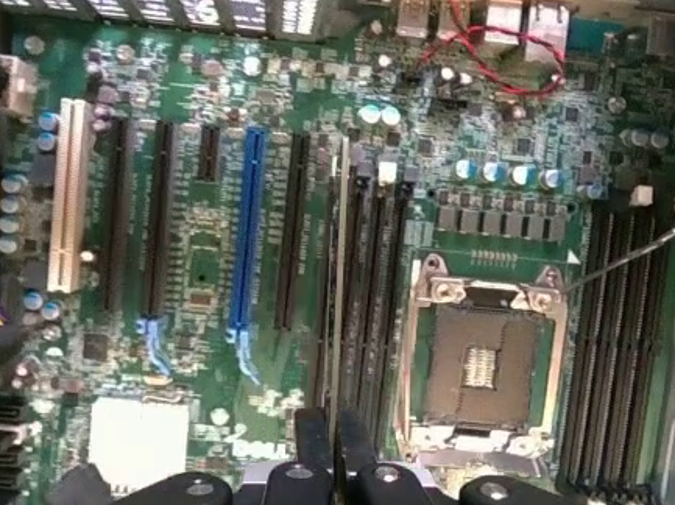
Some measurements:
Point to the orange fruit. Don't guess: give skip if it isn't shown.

skip

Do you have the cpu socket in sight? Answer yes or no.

Yes.

